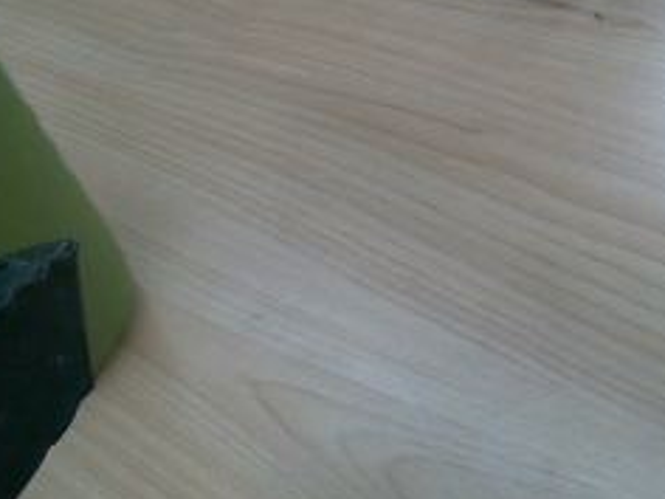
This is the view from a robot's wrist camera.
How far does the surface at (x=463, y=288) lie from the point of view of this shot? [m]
0.200 m
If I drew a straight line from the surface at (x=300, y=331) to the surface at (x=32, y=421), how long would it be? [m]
0.124 m
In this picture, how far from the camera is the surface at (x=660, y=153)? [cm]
22.4 cm
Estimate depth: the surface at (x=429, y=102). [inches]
9.9 in
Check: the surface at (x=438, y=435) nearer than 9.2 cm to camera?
no
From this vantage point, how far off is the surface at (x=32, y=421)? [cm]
7.5 cm
